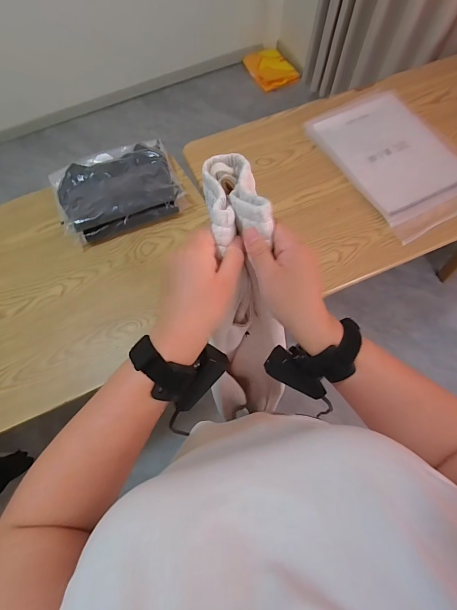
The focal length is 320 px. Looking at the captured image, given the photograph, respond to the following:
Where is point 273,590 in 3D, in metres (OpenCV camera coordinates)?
(0.022, 0.141, 0.158)

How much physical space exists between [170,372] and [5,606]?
18.0 cm

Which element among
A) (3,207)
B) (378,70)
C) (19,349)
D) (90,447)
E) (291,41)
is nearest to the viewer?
(90,447)

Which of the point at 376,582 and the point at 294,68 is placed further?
the point at 294,68

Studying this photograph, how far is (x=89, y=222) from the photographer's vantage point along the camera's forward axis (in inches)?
30.66

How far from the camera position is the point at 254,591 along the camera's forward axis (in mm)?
159

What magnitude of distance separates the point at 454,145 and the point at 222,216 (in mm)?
1059

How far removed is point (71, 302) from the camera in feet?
2.582

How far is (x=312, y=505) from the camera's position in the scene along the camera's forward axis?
19.3cm

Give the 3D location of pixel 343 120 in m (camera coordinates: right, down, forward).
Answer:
(0.351, -0.563, 0.978)

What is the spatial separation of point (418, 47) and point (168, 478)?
5.812 feet

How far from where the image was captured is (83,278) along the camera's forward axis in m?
0.808

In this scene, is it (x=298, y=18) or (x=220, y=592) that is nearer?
(x=220, y=592)

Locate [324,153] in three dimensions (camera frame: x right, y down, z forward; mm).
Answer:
(278, -437, 924)

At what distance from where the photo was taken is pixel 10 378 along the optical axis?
720mm

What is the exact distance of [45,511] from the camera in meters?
0.250

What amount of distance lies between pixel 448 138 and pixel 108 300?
44.08 inches

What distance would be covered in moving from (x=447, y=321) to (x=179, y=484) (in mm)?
1797

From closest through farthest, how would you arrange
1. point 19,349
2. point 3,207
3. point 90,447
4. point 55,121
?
point 90,447 < point 19,349 < point 3,207 < point 55,121

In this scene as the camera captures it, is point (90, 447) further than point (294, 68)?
No

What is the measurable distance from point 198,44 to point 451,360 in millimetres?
2529

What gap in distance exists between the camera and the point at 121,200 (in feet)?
2.599

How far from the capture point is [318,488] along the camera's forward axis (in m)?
0.203
